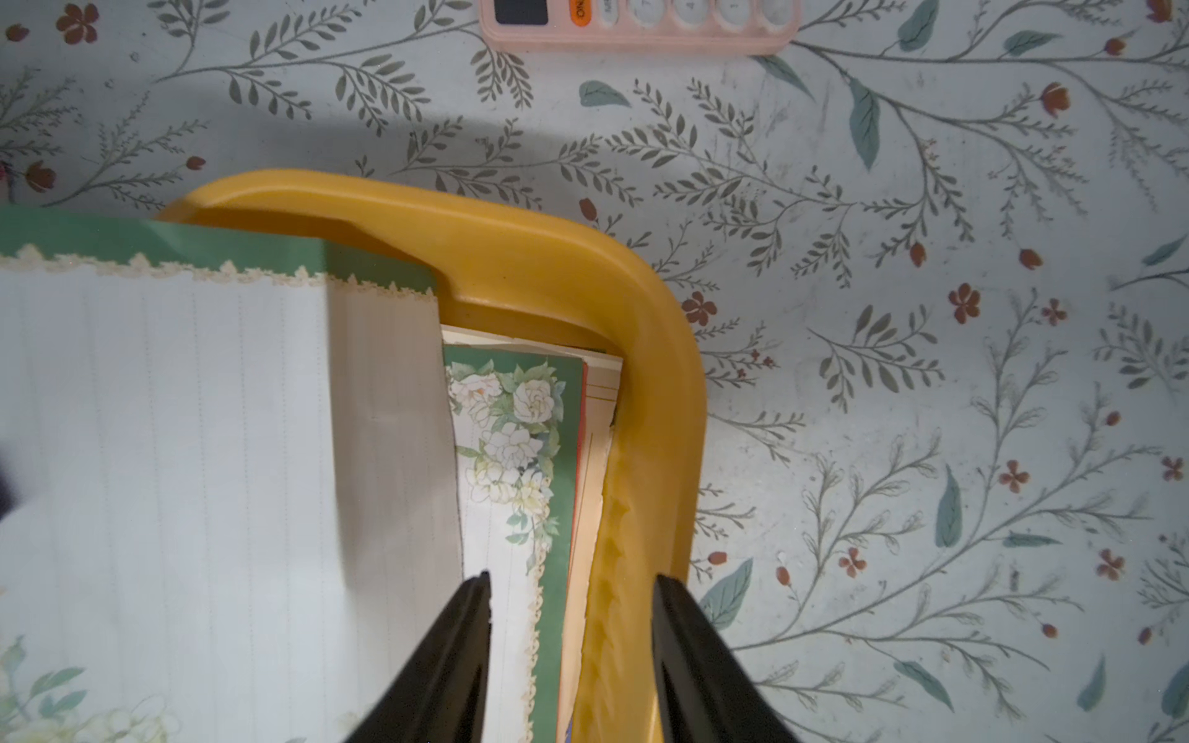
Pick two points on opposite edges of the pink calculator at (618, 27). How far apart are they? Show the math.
True size ≈ 13.8 cm
Edges: (481, 27), (797, 27)
Apparent size = 797 - 481 = 316 px
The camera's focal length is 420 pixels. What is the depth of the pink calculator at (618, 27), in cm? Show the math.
Distance = focal length · true size / apparent size = 420 · 13.8 / 316 = 18.3 cm
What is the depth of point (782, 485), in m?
0.192
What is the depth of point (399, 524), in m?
0.131
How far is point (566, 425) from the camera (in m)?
0.163
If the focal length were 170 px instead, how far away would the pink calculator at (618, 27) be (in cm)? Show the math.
Distance = focal length · true size / apparent size = 170 · 13.8 / 316 = 7.4 cm
